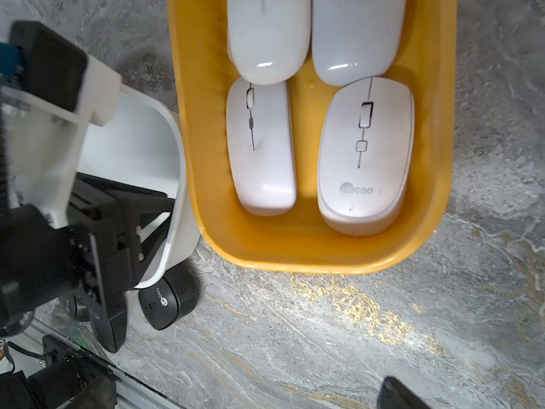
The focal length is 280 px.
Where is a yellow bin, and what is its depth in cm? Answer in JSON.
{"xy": [247, 235], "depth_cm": 23.4}
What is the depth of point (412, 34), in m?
0.183
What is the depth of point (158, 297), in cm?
30.9
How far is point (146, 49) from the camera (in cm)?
29.1
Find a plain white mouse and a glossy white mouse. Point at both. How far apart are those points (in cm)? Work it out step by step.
Plain white mouse: pixel (368, 128), depth ≈ 18.5 cm
Glossy white mouse: pixel (357, 26), depth ≈ 17.7 cm
Gap in the image plane ≈ 6.0 cm
Depth gap = 18.5 - 17.7 = 0.8 cm
Straight-line distance = sqrt(gap in the image plane^2 + depth gap^2) = sqrt(6.0^2 + 0.8^2) = 6.1 cm
